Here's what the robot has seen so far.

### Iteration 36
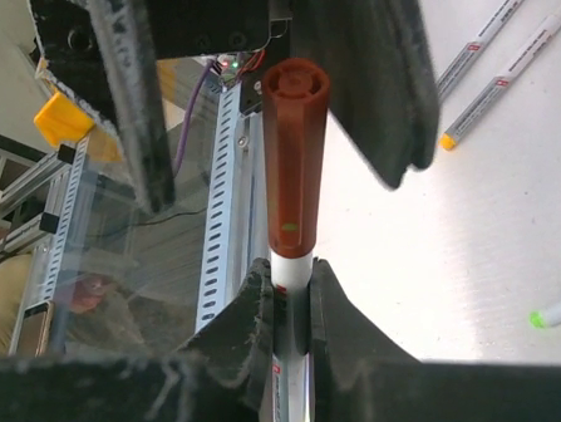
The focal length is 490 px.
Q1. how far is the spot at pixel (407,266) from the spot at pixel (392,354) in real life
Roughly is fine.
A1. 23 cm

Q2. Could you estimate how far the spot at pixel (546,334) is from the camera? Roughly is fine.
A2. 24 cm

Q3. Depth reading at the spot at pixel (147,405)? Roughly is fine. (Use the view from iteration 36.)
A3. 3 cm


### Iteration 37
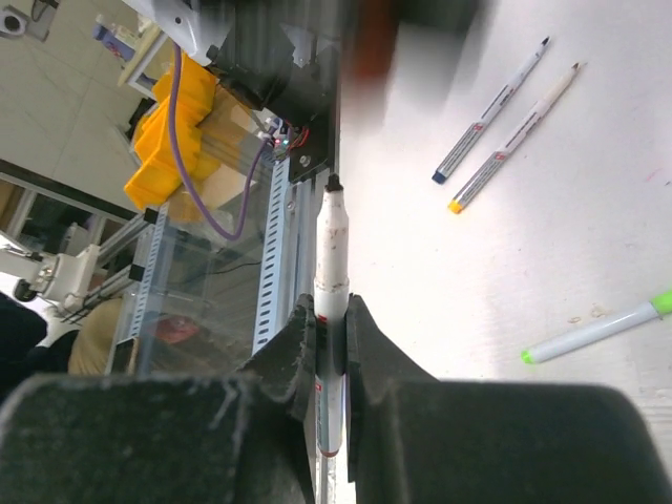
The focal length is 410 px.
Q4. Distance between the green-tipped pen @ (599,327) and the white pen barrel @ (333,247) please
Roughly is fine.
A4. 19 cm

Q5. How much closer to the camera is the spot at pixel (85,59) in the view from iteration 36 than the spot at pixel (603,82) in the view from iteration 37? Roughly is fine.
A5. 14 cm


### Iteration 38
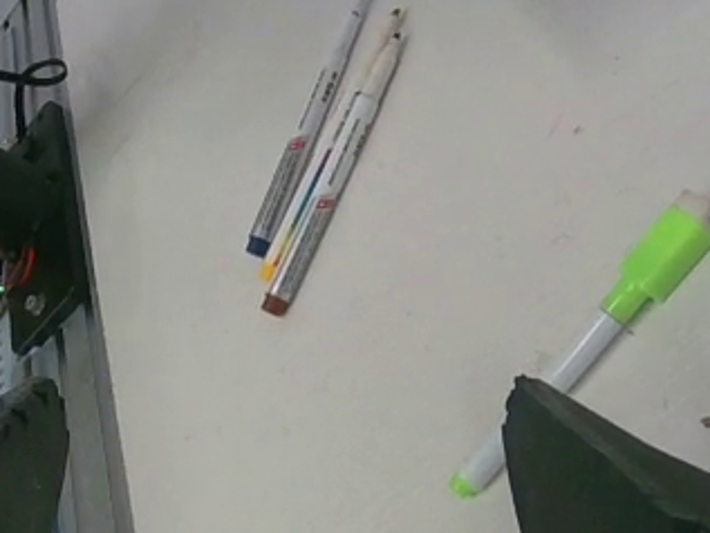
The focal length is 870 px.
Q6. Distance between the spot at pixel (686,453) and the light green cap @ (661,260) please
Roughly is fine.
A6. 5 cm

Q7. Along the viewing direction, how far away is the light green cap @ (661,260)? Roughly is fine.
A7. 25 cm

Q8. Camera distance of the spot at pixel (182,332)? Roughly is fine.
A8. 41 cm

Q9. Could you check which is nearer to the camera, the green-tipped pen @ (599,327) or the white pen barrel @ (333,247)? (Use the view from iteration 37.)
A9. the white pen barrel

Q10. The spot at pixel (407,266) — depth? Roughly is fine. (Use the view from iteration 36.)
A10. 31 cm

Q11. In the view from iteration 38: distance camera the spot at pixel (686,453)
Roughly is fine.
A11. 24 cm

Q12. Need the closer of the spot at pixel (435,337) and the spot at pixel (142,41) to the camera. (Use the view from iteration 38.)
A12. the spot at pixel (435,337)

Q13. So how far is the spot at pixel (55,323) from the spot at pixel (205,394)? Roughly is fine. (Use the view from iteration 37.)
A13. 120 cm

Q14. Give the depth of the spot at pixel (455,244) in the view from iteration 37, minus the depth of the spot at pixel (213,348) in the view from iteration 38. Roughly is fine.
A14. -8 cm

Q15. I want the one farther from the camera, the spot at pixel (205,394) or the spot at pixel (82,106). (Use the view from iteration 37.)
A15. the spot at pixel (82,106)

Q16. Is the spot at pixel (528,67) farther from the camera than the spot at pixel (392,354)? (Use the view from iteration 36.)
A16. yep

